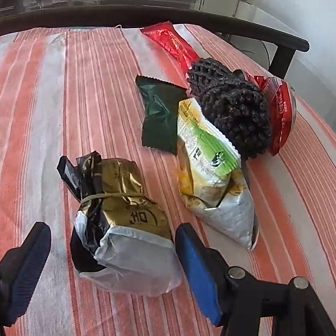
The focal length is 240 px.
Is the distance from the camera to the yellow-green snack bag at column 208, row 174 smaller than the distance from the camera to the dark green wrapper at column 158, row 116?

yep

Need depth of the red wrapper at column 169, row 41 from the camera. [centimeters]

24.8 centimeters.

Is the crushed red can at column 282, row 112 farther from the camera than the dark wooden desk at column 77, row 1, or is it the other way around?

The dark wooden desk is more distant.

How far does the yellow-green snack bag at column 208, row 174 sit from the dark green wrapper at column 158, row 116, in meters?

roughly 0.077 meters

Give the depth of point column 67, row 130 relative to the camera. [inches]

Close to 6.5 inches.

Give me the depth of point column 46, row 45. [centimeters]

Approximately 23.8 centimeters.

